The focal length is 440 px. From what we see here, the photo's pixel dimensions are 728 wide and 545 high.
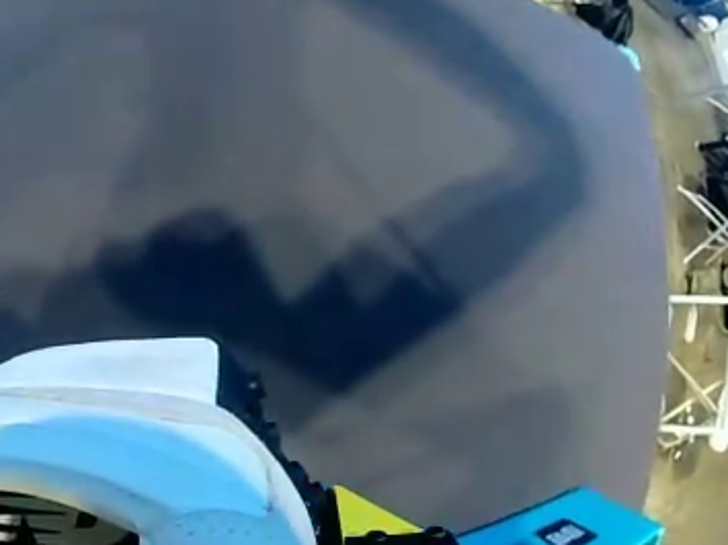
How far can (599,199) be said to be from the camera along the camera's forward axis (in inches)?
19.42

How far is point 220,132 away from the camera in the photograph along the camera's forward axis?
31.3 centimetres

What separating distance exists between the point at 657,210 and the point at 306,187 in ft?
1.826

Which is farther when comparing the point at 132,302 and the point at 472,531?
the point at 472,531

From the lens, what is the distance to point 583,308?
18.40 inches

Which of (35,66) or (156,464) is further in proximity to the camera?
(35,66)

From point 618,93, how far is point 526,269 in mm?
377

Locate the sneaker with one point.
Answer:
[23, 459]

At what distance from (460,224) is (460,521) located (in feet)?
0.974

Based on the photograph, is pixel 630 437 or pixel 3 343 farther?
pixel 630 437

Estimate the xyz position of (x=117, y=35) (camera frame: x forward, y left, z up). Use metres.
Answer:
(0.281, 0.193, 0.207)

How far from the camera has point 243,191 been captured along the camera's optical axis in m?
0.318

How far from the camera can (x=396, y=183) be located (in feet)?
1.219

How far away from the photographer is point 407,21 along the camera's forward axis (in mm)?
391

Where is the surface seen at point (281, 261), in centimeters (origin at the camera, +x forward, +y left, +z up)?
(32.7, 6.2, 0.9)

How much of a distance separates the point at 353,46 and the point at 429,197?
6.21 inches

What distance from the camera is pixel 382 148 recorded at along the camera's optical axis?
1.207 feet

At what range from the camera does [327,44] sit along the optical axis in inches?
13.94
